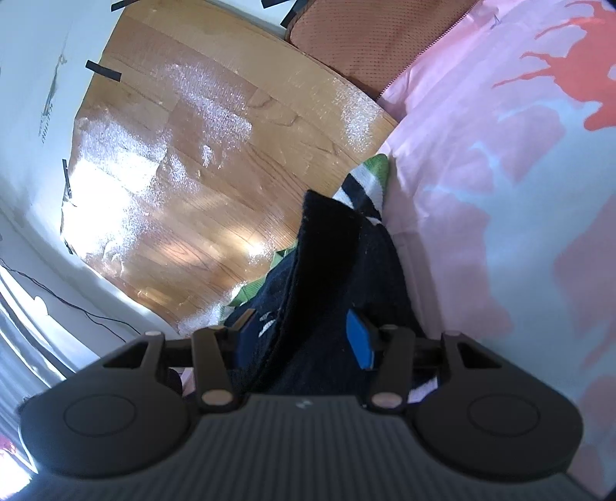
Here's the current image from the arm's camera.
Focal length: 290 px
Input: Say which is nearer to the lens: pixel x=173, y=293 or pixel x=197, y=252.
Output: Pixel x=197, y=252.
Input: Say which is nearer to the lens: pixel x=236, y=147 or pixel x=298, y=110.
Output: Pixel x=298, y=110.
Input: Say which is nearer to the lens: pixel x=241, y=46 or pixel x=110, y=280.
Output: Pixel x=241, y=46.
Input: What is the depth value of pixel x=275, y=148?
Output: 42.6 centimetres.
